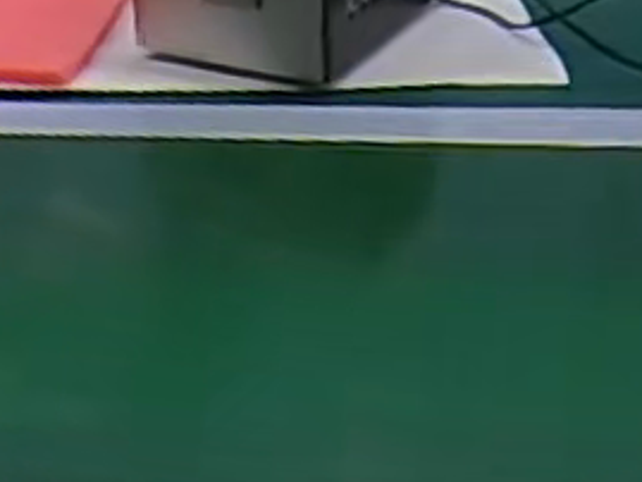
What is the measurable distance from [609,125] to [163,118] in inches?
10.10

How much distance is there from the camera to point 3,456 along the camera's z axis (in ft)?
3.987

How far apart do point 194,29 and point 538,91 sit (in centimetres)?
19.9

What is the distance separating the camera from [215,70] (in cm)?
81.5

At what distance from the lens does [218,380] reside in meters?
1.248

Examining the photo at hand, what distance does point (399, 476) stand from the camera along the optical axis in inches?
48.83

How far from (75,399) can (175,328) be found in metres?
0.107

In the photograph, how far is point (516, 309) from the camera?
1.257 m

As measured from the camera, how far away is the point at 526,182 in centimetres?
125.3

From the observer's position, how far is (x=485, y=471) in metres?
1.240

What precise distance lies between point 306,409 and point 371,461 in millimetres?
73

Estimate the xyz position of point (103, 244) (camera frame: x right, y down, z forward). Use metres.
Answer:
(-0.190, 0.003, 1.241)

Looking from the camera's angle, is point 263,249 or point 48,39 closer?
point 48,39

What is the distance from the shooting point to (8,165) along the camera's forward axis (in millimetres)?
1221

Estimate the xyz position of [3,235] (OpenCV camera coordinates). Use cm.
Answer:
(-27.4, -0.5, 122.4)

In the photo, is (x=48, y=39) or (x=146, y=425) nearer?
(x=48, y=39)

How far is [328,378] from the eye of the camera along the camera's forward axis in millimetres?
1250

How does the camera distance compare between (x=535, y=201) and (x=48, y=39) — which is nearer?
(x=48, y=39)

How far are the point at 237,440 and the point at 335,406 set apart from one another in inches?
3.59

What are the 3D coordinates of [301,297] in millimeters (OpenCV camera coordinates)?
(-17, 50, 1250)

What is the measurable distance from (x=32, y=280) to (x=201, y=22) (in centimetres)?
48.8
